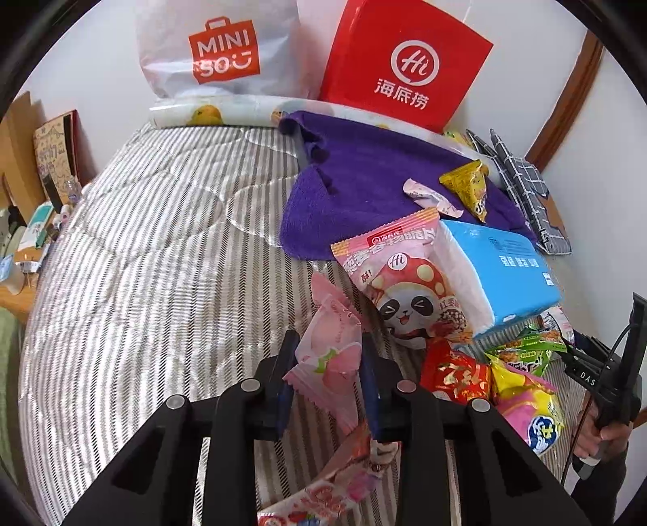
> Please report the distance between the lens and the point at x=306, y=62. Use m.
Roughly 0.272 m.
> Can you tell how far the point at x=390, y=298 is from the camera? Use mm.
The depth is 135 mm.
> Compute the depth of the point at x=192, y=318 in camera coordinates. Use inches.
That's 5.3 in.
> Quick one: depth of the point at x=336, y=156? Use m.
Looks like 0.282 m.
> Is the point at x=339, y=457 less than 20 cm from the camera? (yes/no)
yes
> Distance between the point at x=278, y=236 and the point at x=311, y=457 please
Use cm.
It's about 15.5 cm.
